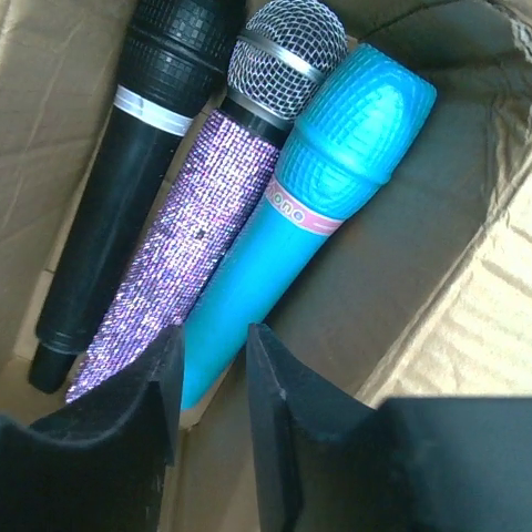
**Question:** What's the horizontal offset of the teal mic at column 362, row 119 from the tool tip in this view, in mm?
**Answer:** Close to 63 millimeters to the right.

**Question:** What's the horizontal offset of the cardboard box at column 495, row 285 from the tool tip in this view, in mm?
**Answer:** Close to 88 millimeters to the right.

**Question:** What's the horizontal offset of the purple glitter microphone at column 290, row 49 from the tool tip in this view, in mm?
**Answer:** Close to 39 millimeters to the right.

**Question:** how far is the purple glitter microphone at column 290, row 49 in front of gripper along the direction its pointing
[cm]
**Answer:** 11.7 centimeters from the fingertips.

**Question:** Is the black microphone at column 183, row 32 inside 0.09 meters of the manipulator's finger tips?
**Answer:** no

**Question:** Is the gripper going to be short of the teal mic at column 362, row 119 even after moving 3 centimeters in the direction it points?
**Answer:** yes

